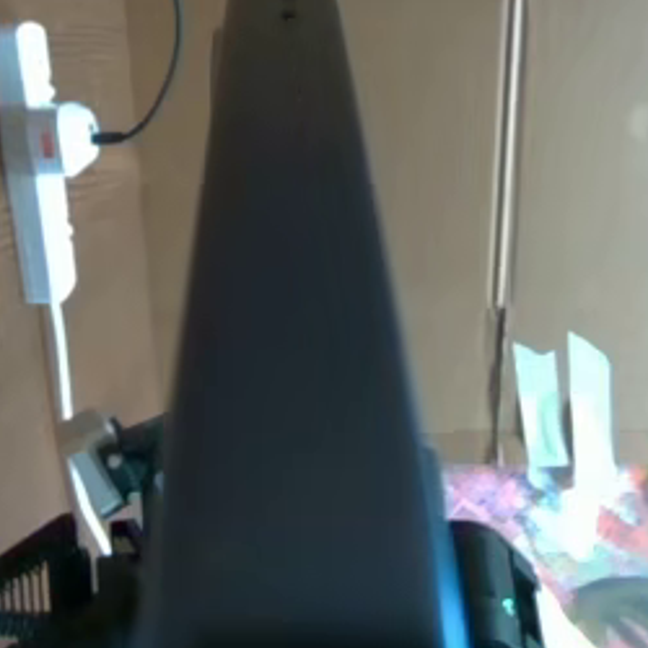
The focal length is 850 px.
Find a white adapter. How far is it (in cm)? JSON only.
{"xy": [47, 125], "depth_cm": 59.0}
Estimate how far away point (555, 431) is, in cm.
110.5
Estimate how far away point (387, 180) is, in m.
1.009
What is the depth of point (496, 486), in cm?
114.2
